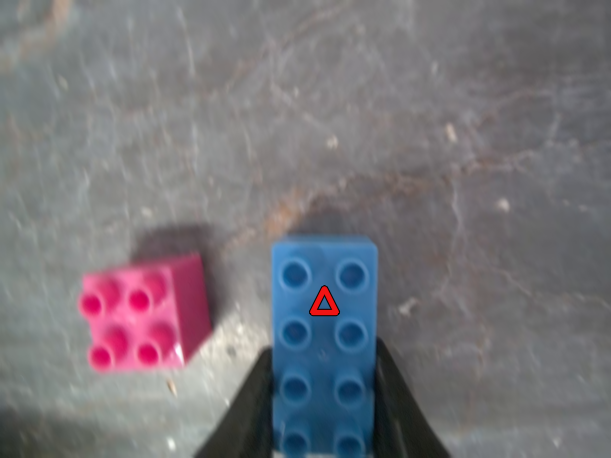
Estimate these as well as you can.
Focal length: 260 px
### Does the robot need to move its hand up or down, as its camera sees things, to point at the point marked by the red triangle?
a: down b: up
b

